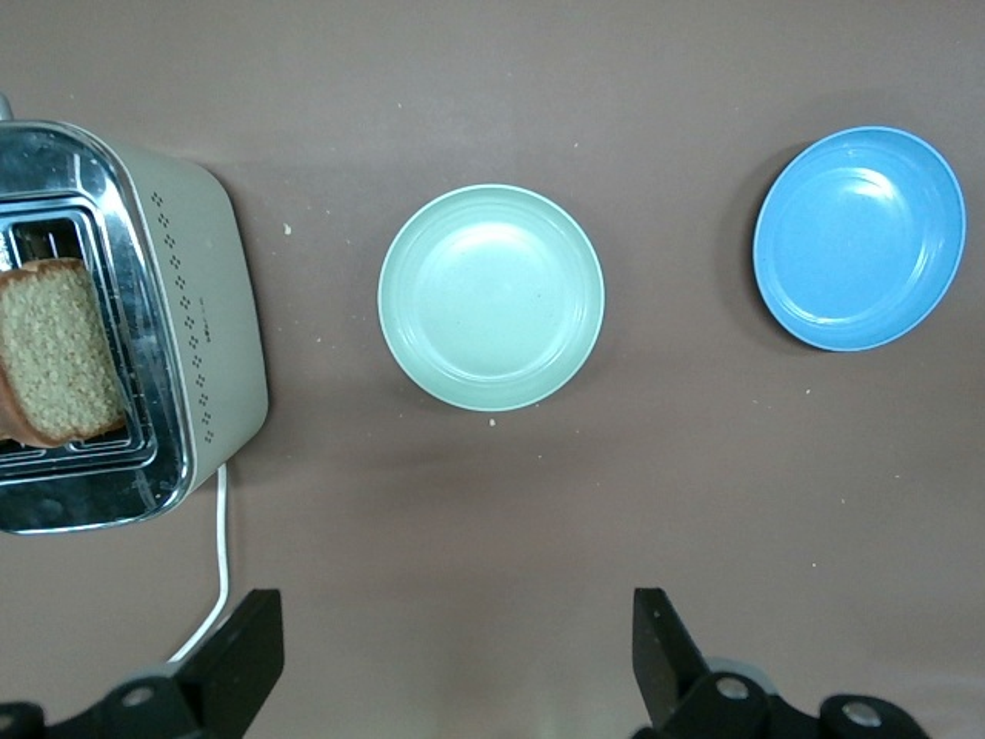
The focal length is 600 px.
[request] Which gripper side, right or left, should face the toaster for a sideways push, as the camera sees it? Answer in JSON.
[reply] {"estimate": "left"}
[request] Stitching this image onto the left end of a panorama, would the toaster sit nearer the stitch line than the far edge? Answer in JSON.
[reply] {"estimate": "no"}
